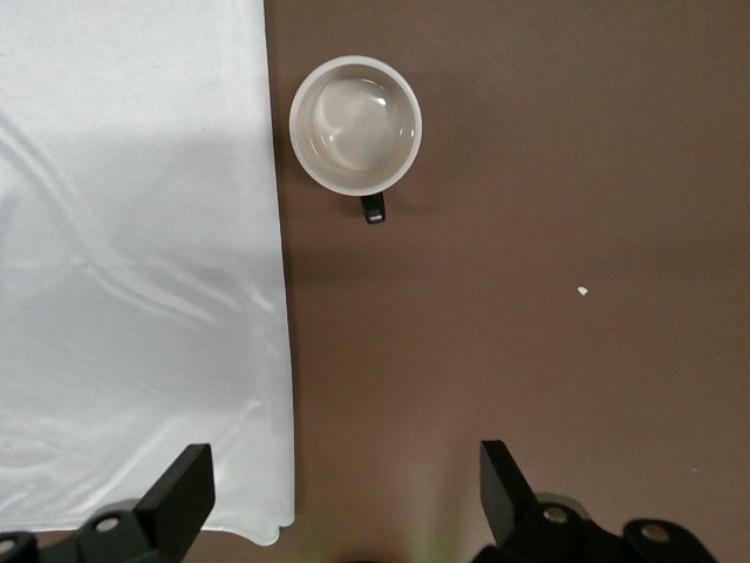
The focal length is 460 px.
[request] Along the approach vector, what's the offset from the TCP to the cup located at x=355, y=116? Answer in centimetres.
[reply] 25.6 centimetres.
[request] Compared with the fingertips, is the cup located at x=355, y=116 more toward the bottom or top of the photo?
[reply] Top.
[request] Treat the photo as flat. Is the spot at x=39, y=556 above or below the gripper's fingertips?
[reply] Below.
